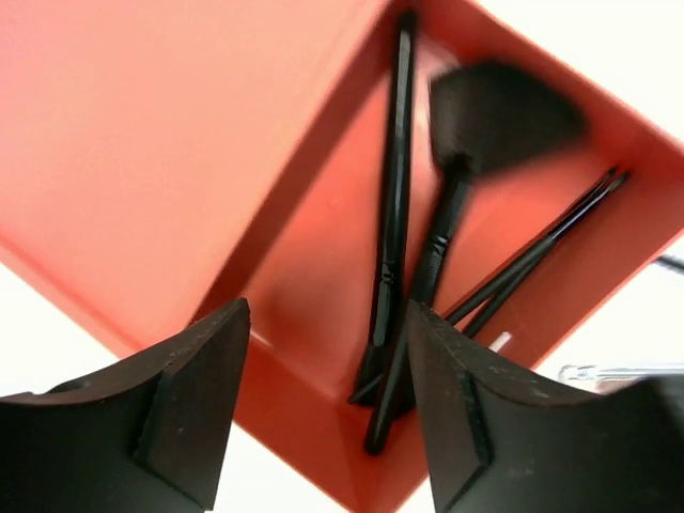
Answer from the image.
Which one is deeper in the image, the spot at (464, 359) or the spot at (440, 186)?
Answer: The spot at (440, 186)
Could you estimate how far the spot at (345, 24) is from the camera?
Answer: Roughly 12.8 centimetres
what is distance of the spot at (503, 95) to the camera
Answer: Roughly 16.9 centimetres
At what distance from the camera does the spot at (36, 98) appear?
Answer: Roughly 15.8 centimetres
What's the depth of the spot at (252, 184) in this frame?
Answer: Roughly 14.5 centimetres
How far off is the spot at (503, 95) from the spot at (447, 140)?
Answer: Roughly 3.0 centimetres
